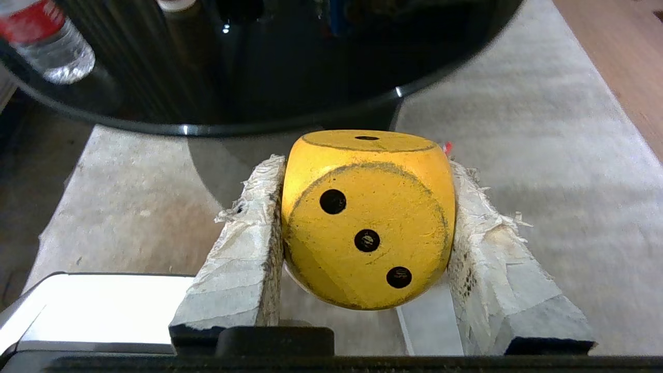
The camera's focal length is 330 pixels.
1. Which is more close to camera, the pale rug at (517, 155) or the round black table at (259, 77)?
The round black table is nearer.
2. Out of point (147, 23) and point (632, 75), which one is the farther away?
Point (632, 75) is more distant.
3. Judging from the image, how far is the round black table at (259, 77) from the pale rug at (517, 155)?
I'd say 27.3 inches.
4. From where this photo was taken, how far away is point (141, 111)?
It's 16.0 inches away.
5. depth of point (631, 233)
28.4 inches, roughly.
6. Is point (379, 91) or point (559, 104) the nearer one?
I'd say point (379, 91).
7. Could you estimate how far point (160, 157) is from the camera?
Estimated at 35.8 inches.
8. Quick check: how far is point (632, 75) from point (160, 157)?
54.2 inches or so.
